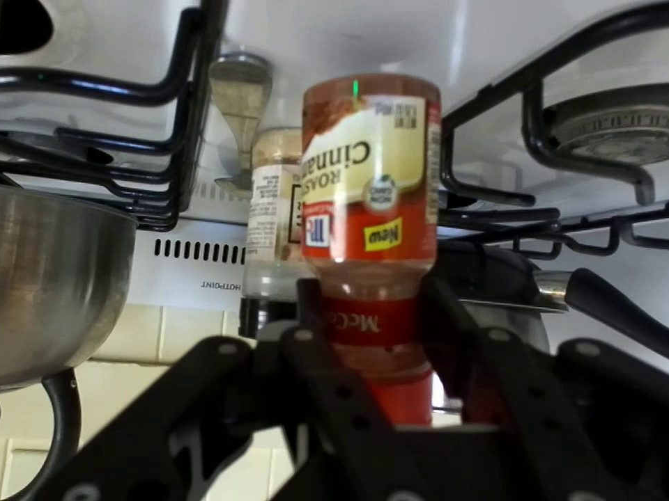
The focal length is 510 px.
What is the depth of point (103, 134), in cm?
21.0
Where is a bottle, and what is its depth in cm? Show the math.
Position in the image: (369, 112)
Opposite edges: (302, 246), (436, 250)
Span in pixels = √((436 − 302)² + (250 − 246)²) = 134 px
Real span ≈ 4.0 cm
Distance from the camera = focal length × real span ÷ span in pixels = 510 × 4.0 ÷ 134 = 15.2 cm
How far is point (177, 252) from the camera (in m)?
0.58
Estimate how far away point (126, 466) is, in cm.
8.3
